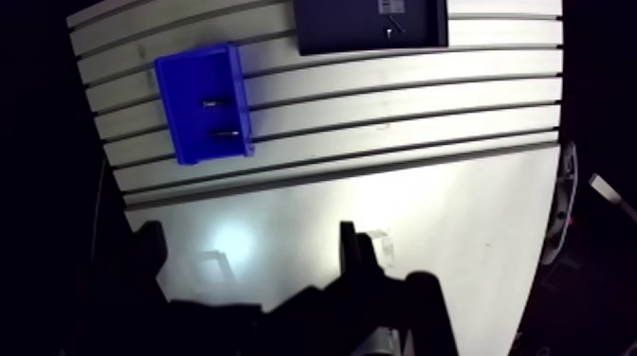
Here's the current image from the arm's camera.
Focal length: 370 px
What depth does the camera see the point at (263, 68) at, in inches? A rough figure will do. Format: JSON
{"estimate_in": 20}
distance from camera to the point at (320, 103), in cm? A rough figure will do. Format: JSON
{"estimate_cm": 52}
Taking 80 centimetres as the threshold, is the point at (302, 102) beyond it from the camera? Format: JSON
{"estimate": false}
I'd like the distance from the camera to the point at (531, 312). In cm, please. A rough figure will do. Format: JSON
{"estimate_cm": 213}
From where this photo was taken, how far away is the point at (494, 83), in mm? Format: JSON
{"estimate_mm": 510}
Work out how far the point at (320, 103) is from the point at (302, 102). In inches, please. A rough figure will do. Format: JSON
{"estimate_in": 1}
